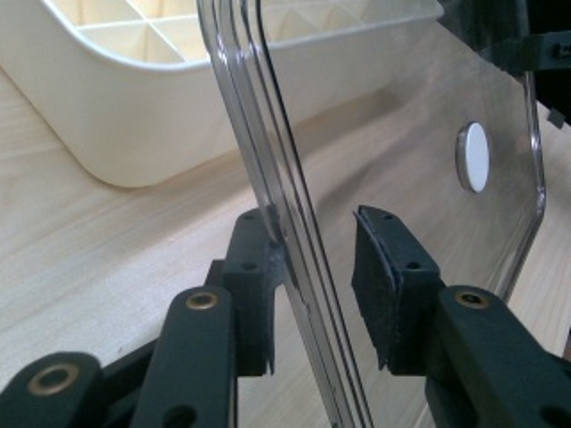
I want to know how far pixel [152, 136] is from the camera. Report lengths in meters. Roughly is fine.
Approximately 0.16 m.
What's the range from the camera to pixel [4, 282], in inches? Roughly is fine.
I'd estimate 6 in.
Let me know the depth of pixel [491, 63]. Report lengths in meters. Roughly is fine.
Around 0.26 m.
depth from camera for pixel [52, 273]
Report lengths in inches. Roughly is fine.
The depth is 6 in.
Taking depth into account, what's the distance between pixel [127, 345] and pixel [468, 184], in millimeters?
They're about 191 mm apart.
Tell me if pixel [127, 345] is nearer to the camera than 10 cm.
No
